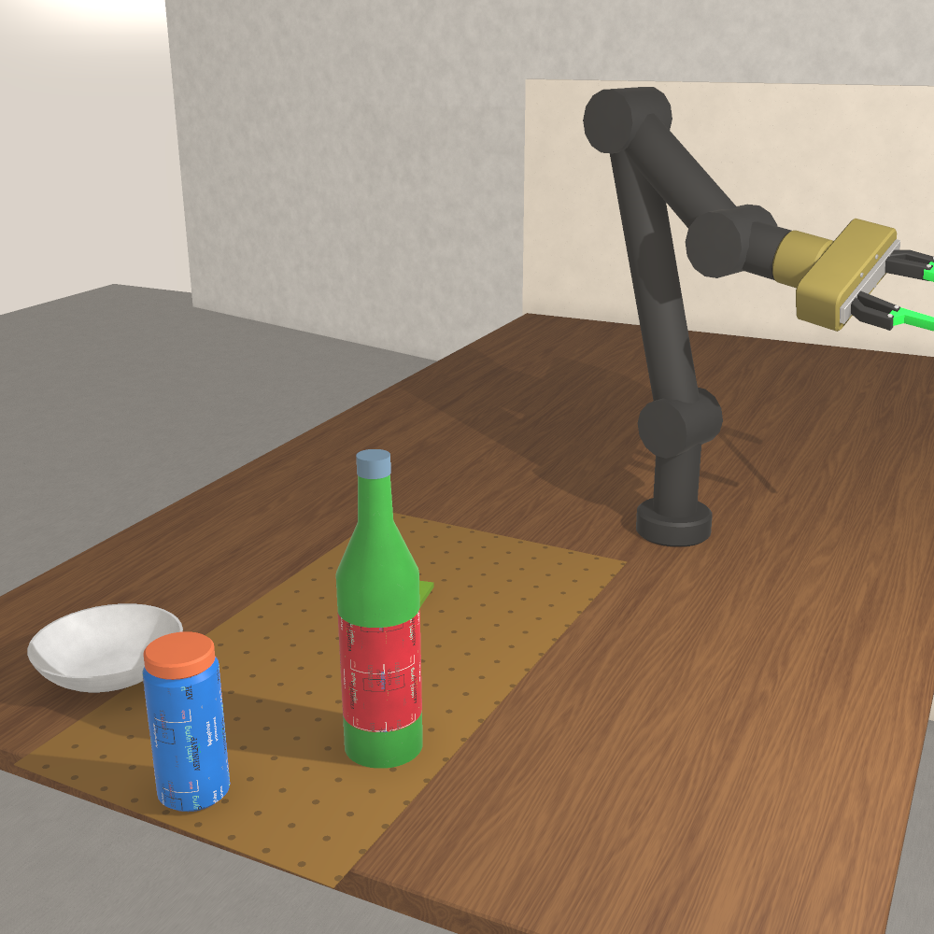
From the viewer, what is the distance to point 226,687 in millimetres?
1217

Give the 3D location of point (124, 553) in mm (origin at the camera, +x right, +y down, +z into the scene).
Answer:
(-455, 115, 1530)

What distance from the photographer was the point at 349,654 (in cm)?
105.1

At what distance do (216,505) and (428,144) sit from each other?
3833mm

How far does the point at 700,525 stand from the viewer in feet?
5.033

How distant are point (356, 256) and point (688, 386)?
4373mm

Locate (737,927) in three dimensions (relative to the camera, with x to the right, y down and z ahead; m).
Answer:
(0.210, 0.357, 0.893)

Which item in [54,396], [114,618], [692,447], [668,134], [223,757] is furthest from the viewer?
[54,396]

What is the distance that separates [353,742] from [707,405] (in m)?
0.689

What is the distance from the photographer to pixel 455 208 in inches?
204.86

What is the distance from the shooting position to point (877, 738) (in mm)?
1128

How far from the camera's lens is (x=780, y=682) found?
1.225m

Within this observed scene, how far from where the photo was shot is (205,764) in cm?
100.8

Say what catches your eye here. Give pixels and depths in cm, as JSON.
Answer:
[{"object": "jar", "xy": [186, 721], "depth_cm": 98.6}]

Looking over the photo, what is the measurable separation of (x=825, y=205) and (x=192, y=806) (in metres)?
1.904

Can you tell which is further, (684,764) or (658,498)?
(658,498)

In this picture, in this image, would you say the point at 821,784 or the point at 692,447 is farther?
the point at 692,447

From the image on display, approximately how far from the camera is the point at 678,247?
101.25 inches
